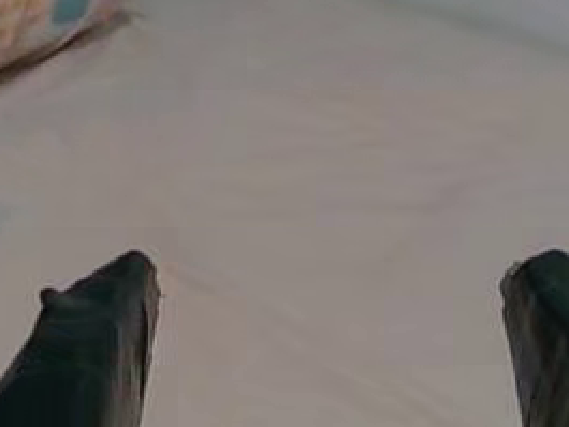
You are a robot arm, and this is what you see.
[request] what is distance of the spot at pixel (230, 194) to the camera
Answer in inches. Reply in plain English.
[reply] 31.9 in, roughly.
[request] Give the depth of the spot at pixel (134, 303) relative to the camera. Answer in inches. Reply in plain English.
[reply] The camera is 3.7 in from the spot at pixel (134, 303).
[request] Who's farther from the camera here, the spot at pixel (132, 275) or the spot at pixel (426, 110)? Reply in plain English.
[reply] the spot at pixel (426, 110)
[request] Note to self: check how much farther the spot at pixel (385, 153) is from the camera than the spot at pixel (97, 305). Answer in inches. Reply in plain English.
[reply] Estimated 30.2 in.
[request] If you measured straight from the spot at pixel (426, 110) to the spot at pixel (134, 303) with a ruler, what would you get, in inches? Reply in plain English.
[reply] It's about 33.5 in.
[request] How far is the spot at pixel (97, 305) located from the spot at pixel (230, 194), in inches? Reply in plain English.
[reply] That's roughly 28.5 in.
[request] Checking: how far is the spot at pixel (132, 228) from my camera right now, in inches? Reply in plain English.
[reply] Approximately 30.5 in.
